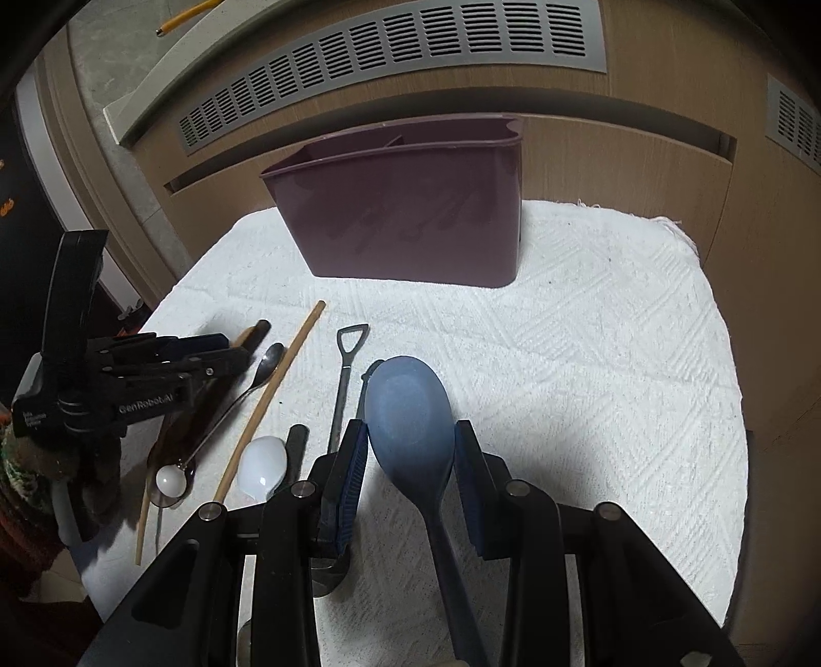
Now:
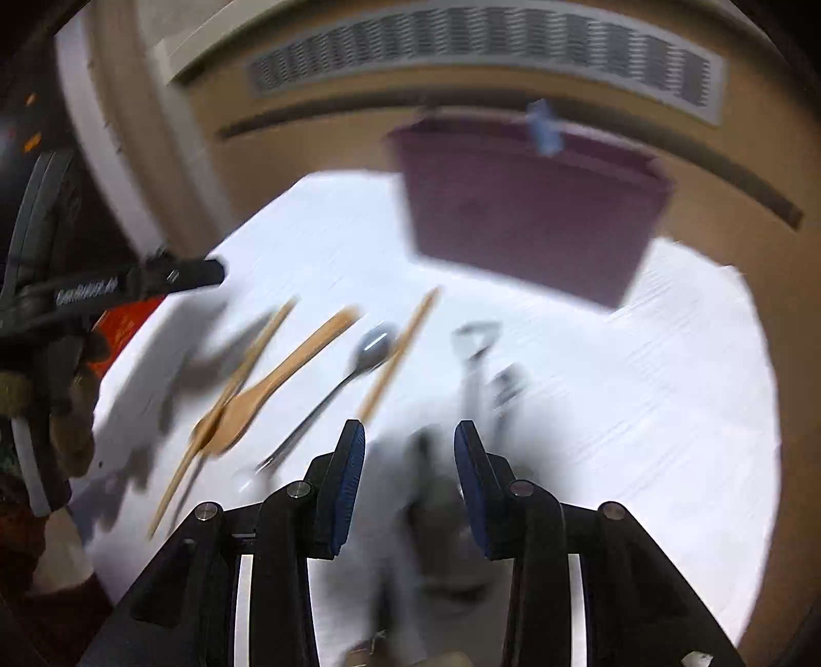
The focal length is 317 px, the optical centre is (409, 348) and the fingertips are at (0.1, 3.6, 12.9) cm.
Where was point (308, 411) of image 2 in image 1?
[220, 424]
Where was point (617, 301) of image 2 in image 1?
[501, 277]
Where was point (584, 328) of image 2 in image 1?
[463, 311]
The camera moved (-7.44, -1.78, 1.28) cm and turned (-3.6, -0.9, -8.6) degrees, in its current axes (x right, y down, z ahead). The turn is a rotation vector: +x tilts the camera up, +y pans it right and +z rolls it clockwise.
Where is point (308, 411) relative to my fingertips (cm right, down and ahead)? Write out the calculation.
In image 1: (220, 424)
Lens distortion: too large to triangulate
Depth ≈ 17.8 cm
Right of the camera ≈ -6.0 cm
Down from the camera ≈ 3.7 cm
Offset = (right, down, depth) − fingertips = (-6.0, 3.7, 17.8) − (0.1, 3.6, 12.9) = (-6.1, 0.1, 4.9) cm
Between the fingers? no
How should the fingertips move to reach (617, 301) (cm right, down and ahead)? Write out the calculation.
In image 1: (501, 277)
Lens distortion: too large to triangulate
Depth ≈ 18.9 cm
Right of the camera ≈ 14.9 cm
Down from the camera ≈ -3.3 cm
Offset = (right, down, depth) − fingertips = (14.9, -3.3, 18.9) − (0.1, 3.6, 12.9) = (14.8, -6.9, 6.0) cm
Between the fingers? no
